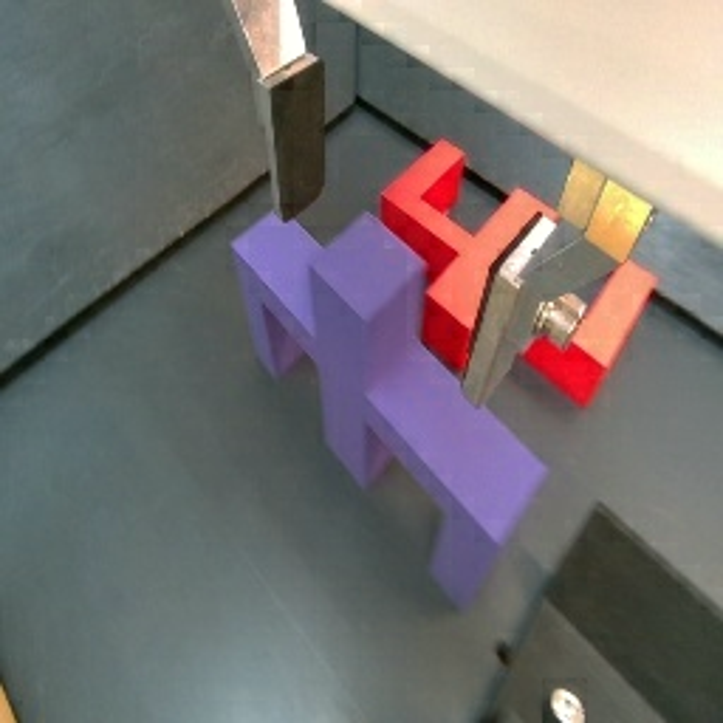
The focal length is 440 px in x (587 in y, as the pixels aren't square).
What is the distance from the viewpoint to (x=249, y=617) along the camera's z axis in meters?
0.20

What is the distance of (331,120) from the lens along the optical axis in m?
0.38

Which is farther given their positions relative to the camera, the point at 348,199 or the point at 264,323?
the point at 348,199

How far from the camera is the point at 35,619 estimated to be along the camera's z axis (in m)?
0.20

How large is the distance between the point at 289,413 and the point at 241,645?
0.300 feet

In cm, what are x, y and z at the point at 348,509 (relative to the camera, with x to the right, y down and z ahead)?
(-0.2, 5.5, 22.3)

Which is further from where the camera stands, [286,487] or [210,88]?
[210,88]

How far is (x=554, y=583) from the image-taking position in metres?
0.19

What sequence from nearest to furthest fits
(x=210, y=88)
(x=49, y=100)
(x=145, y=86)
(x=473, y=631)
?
(x=473, y=631)
(x=49, y=100)
(x=145, y=86)
(x=210, y=88)

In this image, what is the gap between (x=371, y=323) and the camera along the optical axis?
150 millimetres

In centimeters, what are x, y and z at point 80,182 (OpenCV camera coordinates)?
(-16.8, -8.4, 26.9)

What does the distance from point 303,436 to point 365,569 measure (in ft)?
0.21

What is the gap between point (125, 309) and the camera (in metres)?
0.28

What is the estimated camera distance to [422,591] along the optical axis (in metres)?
0.20

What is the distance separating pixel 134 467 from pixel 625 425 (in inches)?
10.55

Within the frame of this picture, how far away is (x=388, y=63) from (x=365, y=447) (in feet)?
0.89

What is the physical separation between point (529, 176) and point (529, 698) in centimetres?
25.1

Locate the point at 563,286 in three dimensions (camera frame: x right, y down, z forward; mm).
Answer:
(49, -14, 102)

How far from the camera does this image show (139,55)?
11.28 inches

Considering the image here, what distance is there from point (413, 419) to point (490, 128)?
22.7 centimetres

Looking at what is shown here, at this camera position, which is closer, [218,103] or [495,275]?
[495,275]

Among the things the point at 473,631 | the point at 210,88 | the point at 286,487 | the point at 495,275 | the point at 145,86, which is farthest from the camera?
the point at 210,88

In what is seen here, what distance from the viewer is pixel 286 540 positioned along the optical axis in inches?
8.47
